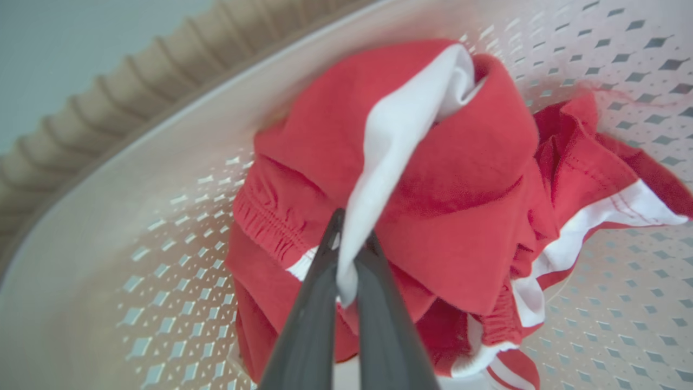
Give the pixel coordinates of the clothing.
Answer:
[455, 179]

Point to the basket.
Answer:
(136, 254)

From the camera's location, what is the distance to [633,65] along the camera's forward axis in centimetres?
11.9
